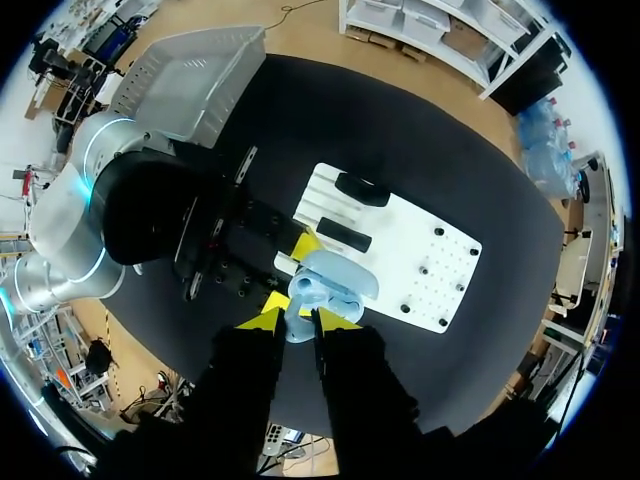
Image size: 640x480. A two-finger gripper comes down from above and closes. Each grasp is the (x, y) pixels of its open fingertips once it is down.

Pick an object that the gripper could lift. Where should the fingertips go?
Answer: [[352, 209], [366, 176]]

